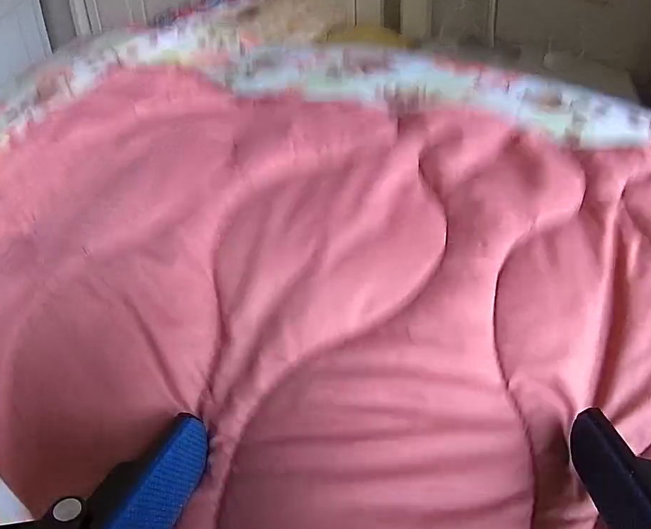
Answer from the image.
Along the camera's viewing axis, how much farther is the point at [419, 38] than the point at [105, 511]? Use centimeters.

about 92.5 centimetres

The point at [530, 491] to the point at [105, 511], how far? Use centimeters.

about 10.1 centimetres

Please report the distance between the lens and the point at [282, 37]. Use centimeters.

about 88.9 centimetres

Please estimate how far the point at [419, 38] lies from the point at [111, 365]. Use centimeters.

about 109.8 centimetres

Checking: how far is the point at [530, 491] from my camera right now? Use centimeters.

about 9.4 centimetres

